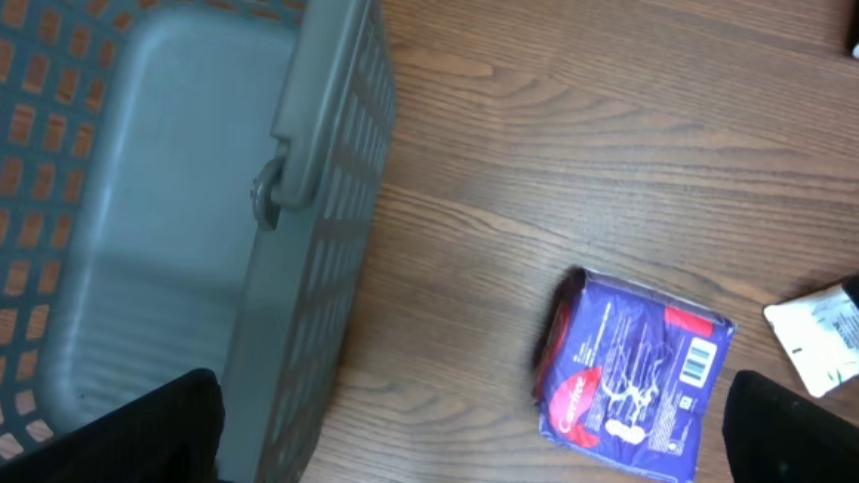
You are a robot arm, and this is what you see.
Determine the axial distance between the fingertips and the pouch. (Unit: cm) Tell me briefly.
The pouch: 24.0 centimeters.

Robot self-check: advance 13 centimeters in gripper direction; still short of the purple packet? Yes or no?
Yes

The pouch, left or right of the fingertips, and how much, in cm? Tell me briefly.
29.6 centimeters to the right, more or less.

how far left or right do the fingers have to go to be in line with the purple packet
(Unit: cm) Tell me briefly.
Something like 12.2 centimeters to the right.

